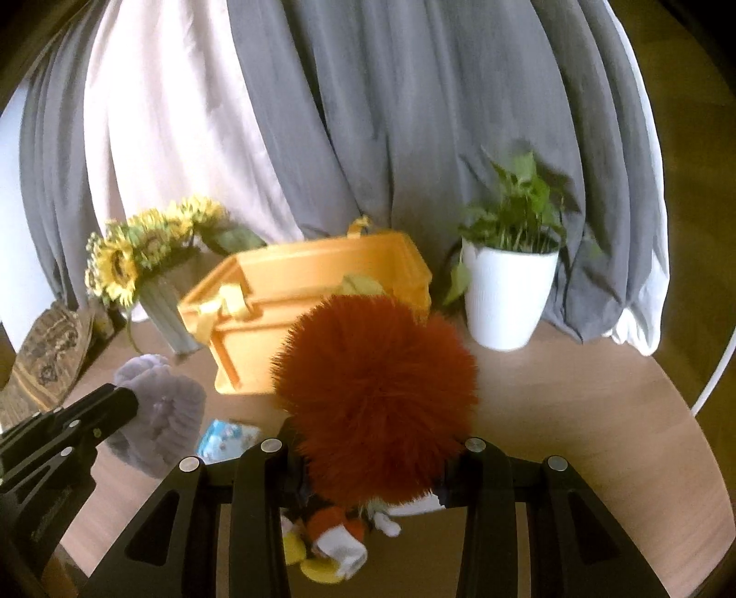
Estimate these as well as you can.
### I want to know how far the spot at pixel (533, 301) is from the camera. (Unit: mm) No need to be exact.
I'd say 329 millimeters.

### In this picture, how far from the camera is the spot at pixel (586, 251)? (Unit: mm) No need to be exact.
Around 348 millimeters.

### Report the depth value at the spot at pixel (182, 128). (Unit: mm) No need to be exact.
361 millimeters.

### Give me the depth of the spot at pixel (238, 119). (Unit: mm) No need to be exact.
I'd estimate 402 millimeters.

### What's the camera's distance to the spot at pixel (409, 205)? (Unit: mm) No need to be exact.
Maybe 421 millimeters.

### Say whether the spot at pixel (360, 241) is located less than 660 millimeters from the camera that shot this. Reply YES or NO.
YES

